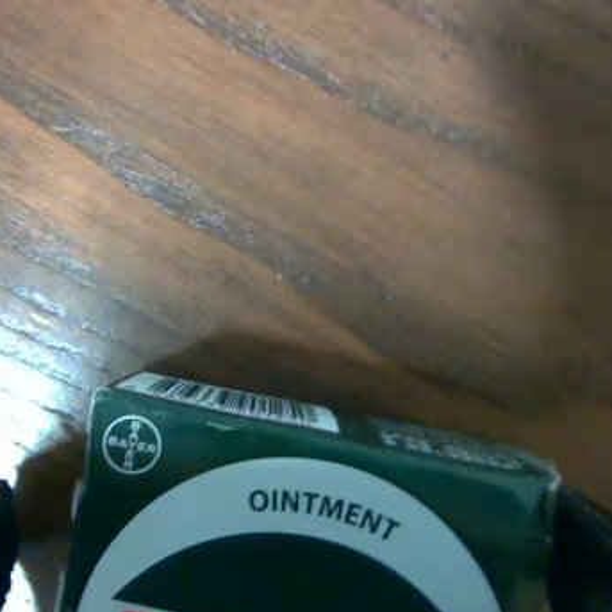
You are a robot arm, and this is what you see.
1. Fingertips: closer than 0.01m to the green ointment box @ <288, 520>? Answer in JSON.
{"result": false}
